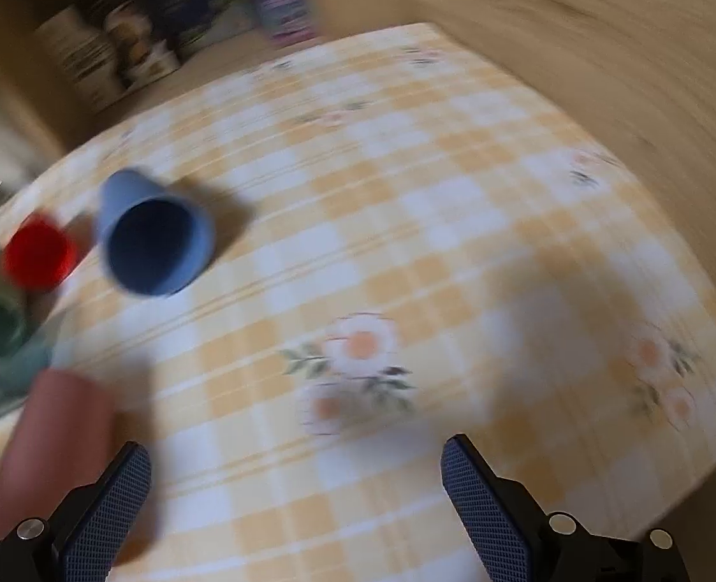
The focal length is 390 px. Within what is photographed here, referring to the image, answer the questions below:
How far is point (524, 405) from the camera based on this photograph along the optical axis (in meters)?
0.179

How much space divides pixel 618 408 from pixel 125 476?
0.719 ft

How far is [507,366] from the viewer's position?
0.627 ft

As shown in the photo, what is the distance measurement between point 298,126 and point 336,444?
0.279 m

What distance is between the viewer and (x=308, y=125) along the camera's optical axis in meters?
0.336

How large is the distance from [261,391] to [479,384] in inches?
4.46

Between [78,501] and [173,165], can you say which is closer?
[78,501]

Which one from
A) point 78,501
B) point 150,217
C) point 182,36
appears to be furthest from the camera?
point 182,36

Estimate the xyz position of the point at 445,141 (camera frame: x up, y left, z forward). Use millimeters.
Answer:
(121, -74, 298)

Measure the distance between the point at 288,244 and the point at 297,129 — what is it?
142 millimetres

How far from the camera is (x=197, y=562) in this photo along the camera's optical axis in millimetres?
149

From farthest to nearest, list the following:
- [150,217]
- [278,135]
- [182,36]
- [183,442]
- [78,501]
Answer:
[182,36] > [278,135] > [150,217] > [183,442] > [78,501]

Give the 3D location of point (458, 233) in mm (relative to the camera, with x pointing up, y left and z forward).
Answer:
(37, -64, 242)

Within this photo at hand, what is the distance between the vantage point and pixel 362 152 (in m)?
0.300

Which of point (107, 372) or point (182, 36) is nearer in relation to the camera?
point (107, 372)

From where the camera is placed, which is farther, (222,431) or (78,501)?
(222,431)

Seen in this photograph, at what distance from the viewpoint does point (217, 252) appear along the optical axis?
0.856 feet

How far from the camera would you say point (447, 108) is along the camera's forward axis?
0.328 meters

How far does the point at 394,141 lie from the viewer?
1.000 ft

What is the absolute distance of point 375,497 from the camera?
0.534 ft

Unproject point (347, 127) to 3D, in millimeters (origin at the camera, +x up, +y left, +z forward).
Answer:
(142, 5, 324)

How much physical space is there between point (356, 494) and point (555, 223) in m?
0.207

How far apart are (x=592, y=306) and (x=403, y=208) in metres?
0.136
